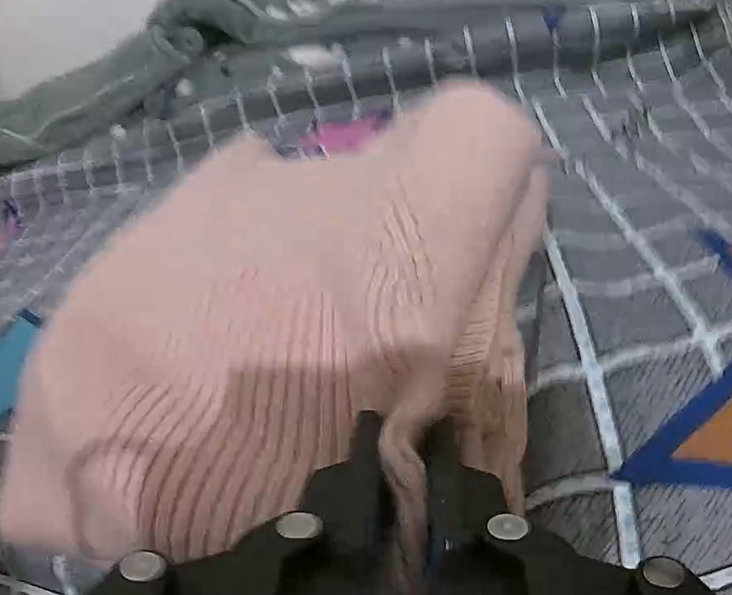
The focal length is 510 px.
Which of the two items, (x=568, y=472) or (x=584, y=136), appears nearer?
(x=568, y=472)

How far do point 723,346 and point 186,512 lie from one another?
0.541ft

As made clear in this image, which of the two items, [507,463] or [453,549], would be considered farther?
[507,463]

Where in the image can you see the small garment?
(266, 316)

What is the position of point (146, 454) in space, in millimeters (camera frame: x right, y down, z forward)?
(-53, 37, 110)

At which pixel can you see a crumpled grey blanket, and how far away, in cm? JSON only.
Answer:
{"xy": [69, 111], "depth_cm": 57.5}

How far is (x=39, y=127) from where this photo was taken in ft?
1.908

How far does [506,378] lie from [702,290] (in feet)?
0.311

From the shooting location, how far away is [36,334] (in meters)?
0.291

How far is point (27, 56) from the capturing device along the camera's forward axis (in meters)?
0.942

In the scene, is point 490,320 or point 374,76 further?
point 374,76

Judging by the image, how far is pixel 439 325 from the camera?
0.420ft

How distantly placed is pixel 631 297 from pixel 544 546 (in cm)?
12.7

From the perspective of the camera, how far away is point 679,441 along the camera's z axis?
123 millimetres

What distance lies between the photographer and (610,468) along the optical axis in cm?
12.7

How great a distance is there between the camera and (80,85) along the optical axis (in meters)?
0.611

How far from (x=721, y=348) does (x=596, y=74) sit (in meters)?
0.419

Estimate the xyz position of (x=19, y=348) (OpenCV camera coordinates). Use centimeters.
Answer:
(-23.2, 3.3, 27.9)

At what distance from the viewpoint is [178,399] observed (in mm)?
126
